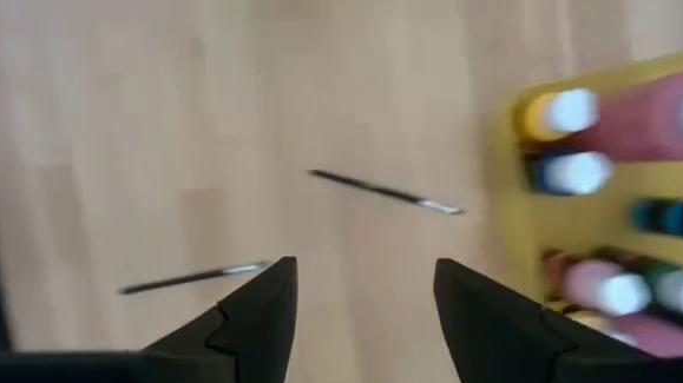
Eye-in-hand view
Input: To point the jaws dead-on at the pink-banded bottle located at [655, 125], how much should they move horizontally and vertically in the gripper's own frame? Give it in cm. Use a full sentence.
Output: The alignment correction needed for the pink-banded bottle located at [655, 125] in the tool frame is 16.5 centimeters to the right and 2.6 centimeters up.
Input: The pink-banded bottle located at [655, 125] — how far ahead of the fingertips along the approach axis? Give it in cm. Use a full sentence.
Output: Only counting the approach direction, the pink-banded bottle located at [655, 125] is forward of the fingertip plane by 11.6 centimeters.
